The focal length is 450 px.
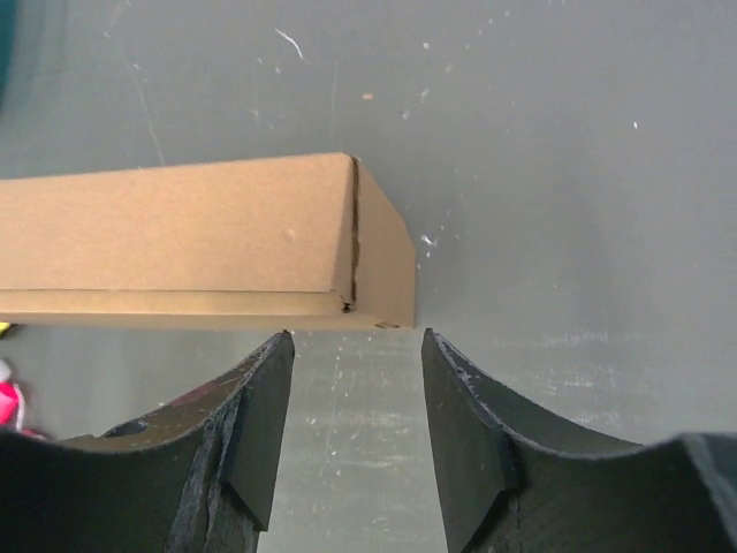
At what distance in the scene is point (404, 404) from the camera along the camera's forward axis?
0.330m

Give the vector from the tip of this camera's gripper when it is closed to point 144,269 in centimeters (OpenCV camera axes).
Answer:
(-8.4, -2.5, 2.7)

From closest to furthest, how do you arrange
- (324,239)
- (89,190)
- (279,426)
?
(279,426)
(324,239)
(89,190)

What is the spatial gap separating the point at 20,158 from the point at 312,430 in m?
0.399

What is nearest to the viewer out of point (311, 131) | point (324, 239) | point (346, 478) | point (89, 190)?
point (324, 239)

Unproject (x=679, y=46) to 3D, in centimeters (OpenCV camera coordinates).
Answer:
(22.8, -17.1, 32.6)

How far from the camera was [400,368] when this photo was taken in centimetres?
33.5

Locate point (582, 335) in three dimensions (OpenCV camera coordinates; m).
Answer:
(0.148, 0.038, 0.311)

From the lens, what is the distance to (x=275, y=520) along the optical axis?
13.29 inches

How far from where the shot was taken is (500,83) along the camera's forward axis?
1.150ft

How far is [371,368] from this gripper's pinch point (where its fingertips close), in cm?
19.5

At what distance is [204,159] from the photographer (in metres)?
0.398

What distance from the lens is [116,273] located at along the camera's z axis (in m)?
0.179

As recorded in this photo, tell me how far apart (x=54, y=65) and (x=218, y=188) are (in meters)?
0.420

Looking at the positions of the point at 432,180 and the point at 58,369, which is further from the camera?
the point at 58,369

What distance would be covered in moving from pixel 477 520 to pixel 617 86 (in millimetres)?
354

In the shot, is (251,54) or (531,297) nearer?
(531,297)

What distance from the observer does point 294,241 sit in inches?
6.49

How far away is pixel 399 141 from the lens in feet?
1.185

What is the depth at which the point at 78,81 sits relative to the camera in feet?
1.457

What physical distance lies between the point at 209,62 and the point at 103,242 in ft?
0.975

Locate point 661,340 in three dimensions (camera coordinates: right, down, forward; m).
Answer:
(0.197, 0.040, 0.300)

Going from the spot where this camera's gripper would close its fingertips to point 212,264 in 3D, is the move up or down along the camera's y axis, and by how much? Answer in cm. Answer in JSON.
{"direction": "up", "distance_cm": 2.6}

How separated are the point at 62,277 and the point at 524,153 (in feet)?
0.995

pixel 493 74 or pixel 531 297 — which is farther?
pixel 493 74

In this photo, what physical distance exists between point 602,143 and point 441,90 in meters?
0.129

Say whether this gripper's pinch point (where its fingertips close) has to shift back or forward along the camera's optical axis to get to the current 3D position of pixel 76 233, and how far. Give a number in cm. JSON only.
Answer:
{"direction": "forward", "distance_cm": 4.0}
